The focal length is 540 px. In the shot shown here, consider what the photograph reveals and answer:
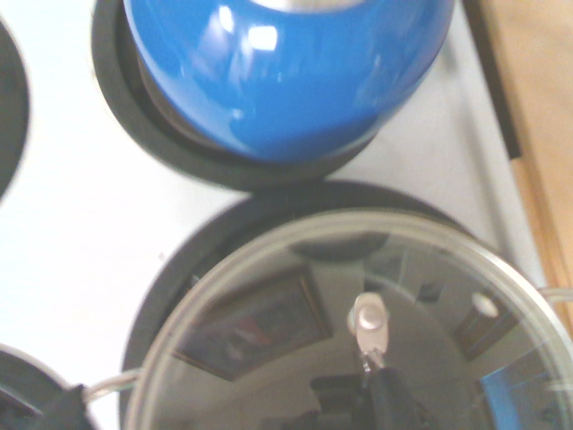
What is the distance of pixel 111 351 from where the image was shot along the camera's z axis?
0.30 metres

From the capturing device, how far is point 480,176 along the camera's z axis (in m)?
0.34

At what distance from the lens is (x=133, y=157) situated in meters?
0.32

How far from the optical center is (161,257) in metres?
0.31

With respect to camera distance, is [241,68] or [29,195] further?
[29,195]

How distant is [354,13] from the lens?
0.21 metres

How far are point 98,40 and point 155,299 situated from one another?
151 mm

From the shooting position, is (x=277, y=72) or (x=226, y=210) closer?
(x=277, y=72)

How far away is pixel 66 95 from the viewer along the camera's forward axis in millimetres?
316

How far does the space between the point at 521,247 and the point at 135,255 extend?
0.758 ft

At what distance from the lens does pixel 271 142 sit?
0.832 feet

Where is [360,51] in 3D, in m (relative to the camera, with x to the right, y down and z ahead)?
(0.029, -0.064, 0.219)

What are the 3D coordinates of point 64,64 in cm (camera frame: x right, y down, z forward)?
(-12.9, -8.4, 31.8)

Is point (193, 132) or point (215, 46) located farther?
point (193, 132)

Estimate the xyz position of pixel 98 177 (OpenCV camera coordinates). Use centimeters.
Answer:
(-10.8, -1.9, 31.3)

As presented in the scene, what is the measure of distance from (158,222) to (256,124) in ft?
0.34

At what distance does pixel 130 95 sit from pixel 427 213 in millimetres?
185

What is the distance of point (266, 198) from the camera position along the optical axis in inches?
12.49

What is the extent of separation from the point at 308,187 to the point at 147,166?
9.5cm

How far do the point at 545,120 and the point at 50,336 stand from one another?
31.8cm

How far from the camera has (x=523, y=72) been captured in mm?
344
